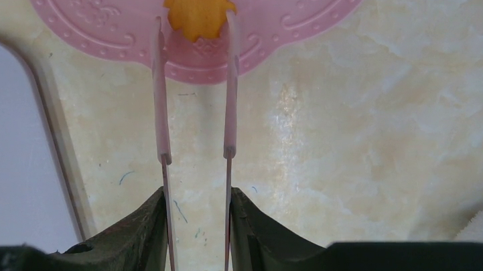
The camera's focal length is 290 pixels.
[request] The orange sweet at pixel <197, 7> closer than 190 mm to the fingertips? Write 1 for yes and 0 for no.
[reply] 1
